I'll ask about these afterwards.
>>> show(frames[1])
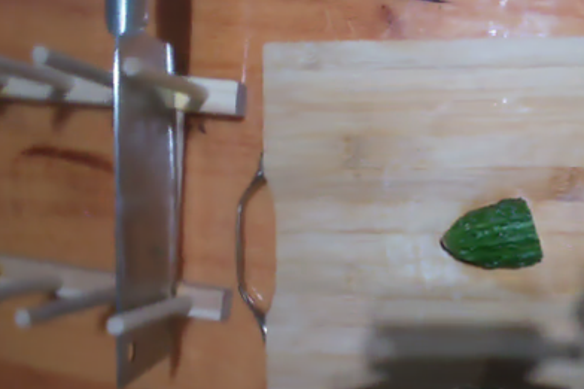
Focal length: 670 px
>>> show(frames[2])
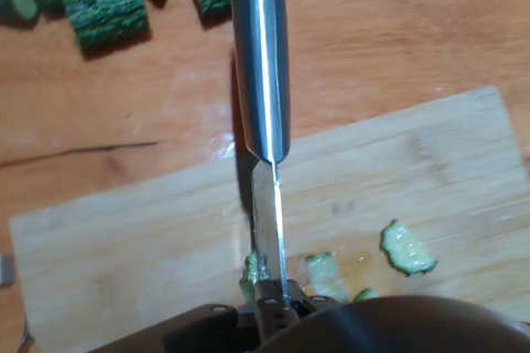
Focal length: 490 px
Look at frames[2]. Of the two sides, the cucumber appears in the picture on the right.
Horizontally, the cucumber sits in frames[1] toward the right.
